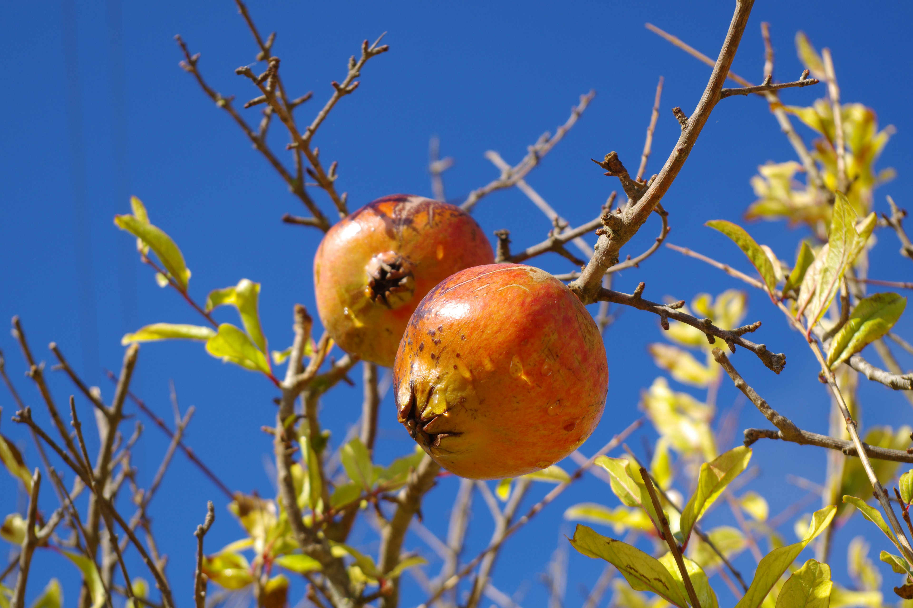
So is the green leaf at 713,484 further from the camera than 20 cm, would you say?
Yes
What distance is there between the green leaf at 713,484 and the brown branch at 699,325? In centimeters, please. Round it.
7 cm
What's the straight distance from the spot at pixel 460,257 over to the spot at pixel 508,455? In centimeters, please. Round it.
11 cm
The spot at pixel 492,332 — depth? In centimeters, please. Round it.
34 cm
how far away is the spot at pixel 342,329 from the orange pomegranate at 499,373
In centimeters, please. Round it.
12 cm
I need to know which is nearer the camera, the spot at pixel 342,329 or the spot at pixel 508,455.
The spot at pixel 508,455
